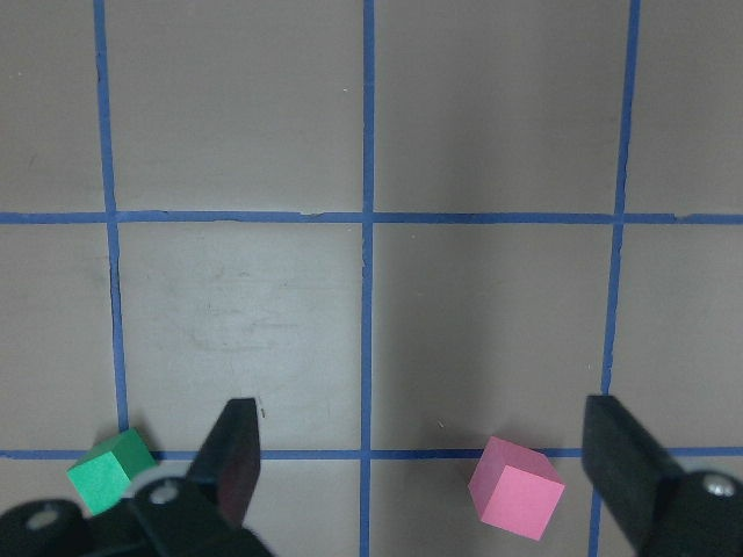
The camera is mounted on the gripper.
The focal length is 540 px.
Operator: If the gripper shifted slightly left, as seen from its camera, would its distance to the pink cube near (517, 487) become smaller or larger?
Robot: larger
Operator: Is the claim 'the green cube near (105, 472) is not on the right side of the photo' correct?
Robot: yes
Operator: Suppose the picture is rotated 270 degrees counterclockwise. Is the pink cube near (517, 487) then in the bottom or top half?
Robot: bottom
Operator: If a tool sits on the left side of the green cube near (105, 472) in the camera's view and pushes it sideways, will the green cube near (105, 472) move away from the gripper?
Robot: no
